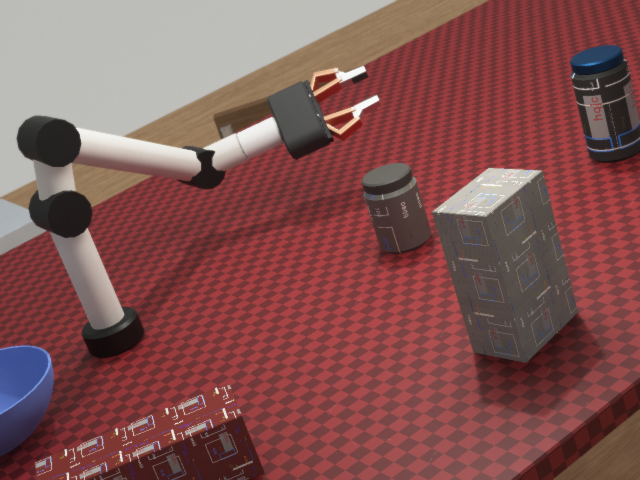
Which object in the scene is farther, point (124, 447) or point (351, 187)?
point (351, 187)

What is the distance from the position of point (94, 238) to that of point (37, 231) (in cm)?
136.8

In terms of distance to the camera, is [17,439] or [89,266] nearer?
[17,439]

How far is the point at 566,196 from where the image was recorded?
4.793 ft

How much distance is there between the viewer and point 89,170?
5601 millimetres

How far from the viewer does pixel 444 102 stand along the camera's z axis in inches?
76.30

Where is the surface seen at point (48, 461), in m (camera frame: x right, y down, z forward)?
(-0.263, 0.215, 1.118)

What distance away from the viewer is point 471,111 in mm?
1857

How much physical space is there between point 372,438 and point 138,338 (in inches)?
17.75

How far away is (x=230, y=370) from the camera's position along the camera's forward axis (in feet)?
4.328

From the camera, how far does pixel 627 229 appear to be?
133.1cm

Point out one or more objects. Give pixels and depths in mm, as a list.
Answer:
- box [506,262]: 1107 mm

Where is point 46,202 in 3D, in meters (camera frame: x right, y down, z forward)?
(-0.325, -0.045, 1.373)

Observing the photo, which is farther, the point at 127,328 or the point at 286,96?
the point at 286,96

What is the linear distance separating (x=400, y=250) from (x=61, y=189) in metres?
0.423

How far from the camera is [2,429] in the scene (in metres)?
1.248

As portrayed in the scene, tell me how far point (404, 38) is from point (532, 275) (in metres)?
4.993

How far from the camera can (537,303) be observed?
1.147 metres
